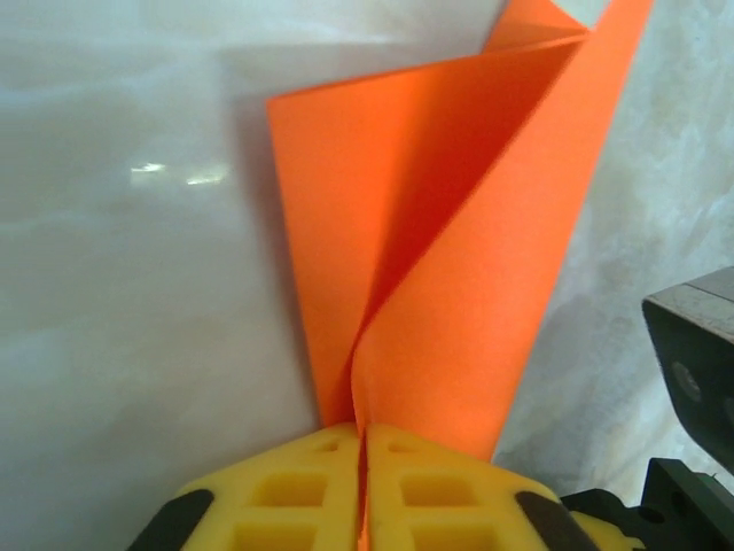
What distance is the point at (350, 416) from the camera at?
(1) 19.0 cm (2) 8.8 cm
(2)
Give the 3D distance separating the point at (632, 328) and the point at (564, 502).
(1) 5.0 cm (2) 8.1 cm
(2)
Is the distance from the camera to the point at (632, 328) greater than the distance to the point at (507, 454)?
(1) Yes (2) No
(1)
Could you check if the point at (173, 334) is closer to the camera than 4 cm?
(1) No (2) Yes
(1)
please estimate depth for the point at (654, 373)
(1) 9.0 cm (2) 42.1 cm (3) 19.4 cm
(3)
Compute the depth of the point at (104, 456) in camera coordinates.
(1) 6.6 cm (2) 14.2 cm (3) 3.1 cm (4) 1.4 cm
(1)
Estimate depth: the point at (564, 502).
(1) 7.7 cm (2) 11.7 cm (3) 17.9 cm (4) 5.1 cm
(2)
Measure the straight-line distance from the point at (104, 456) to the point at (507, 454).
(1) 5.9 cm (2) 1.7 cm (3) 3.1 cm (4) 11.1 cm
(4)
